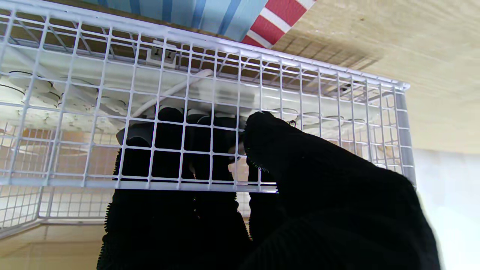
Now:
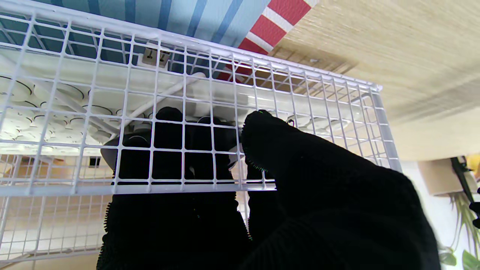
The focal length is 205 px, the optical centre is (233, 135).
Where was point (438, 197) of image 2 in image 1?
out of view
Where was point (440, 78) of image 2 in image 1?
out of view
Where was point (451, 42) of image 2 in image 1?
out of view
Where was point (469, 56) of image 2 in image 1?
out of view
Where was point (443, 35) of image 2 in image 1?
out of view
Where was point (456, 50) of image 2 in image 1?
out of view
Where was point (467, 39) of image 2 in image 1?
out of view
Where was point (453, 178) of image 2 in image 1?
out of view
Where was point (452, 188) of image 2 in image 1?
out of view
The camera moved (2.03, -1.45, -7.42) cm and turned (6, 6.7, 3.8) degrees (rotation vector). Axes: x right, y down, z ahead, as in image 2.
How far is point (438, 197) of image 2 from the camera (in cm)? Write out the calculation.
Same point in image 1: out of view, so can't triangulate
Estimated depth: about 71.8 cm
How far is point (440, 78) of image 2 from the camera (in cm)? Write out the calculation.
Same point in image 1: out of view, so can't triangulate
Estimated depth: about 20.4 cm
